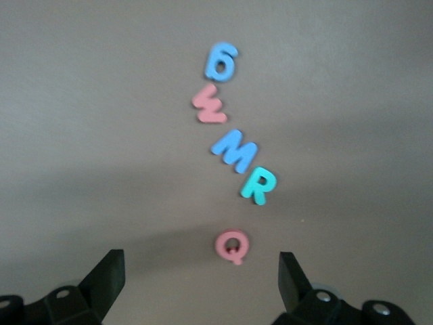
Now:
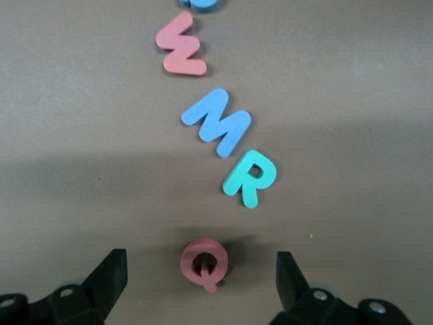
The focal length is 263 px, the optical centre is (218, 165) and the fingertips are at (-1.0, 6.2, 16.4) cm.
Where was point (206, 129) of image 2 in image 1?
[228, 156]
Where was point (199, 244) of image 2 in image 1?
[228, 232]
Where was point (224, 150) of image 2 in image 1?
[241, 168]
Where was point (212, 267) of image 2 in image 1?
[237, 247]
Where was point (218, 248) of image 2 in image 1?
[240, 233]
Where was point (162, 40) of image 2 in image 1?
[196, 101]
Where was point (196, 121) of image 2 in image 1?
[221, 151]
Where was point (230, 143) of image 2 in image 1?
[244, 163]
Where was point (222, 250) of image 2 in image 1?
[243, 235]
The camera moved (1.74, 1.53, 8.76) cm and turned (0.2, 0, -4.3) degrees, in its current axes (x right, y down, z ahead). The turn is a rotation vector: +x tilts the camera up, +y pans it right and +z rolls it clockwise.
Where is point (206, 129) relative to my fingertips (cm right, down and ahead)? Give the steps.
Match in image 1: (228, 156)
Lens distortion: small
With the camera's turn undone = (228, 156) rotated by (-0.2, 0, 4.3) degrees = (229, 158)
Parallax in y = 158 − 129 = 29 px
Pixels from centre = 158 − 165 = -7 px
Depth = (focal length × move down − pixels from centre × move ahead) / parallax = (263 × 1.53 − (-7) × 8.76) / 29 = (402.39 − (-61.32)) / 29 = 463.71 / 29 = 16.0 cm
Right of the camera = (x − centre x) × depth / focal length = (206 − 218) × 16.0 / 263 = -0.7 cm
Down from the camera = (y − centre y) × depth / focal length = (129 − 165) × 16.0 / 263 = -2.2 cm
Offset = (right, down, depth) − fingertips = (-0.7, -2.2, 16.0) − (-1.0, 6.2, 16.4) = (0.3, -8.4, -0.4) cm
Would the fingertips close on that exact spot? no
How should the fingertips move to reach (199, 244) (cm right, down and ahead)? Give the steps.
Match in image 1: (228, 232)
Lens distortion: small
With the camera's turn undone = (228, 232) rotated by (-0.2, 0, 4.3) degrees = (223, 234)
Parallax in x = 223 − 199 = 24 px
Pixels from centre = 223 − 218 = 5 px
Depth = (focal length × move right − pixels from centre × move ahead) / parallax = (263 × 1.74 − 5 × 8.76) / 24 = (457.62 − 43.8) / 24 = 413.82 / 24 = 17.2 cm
Right of the camera = (x − centre x) × depth / focal length = (199 − 218) × 17.2 / 263 = -1.2 cm
Down from the camera = (y − centre y) × depth / focal length = (244 − 165) × 17.2 / 263 = 5.2 cm
Offset = (right, down, depth) − fingertips = (-1.2, 5.2, 17.2) − (-1.0, 6.2, 16.4) = (-0.2, -1.0, 0.8) cm
Would the fingertips close on that exact spot? maybe
